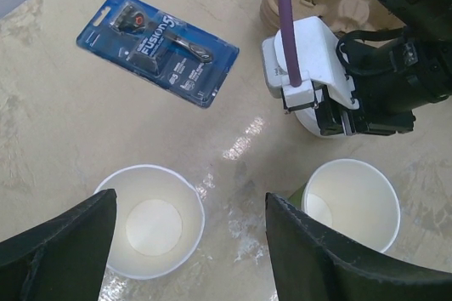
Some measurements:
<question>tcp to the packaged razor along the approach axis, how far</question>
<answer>~0.286 m</answer>
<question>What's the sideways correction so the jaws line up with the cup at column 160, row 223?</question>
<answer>0.042 m to the left</answer>
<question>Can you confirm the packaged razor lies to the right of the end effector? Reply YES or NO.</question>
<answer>NO</answer>
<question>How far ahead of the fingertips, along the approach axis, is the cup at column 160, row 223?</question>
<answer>~0.094 m</answer>
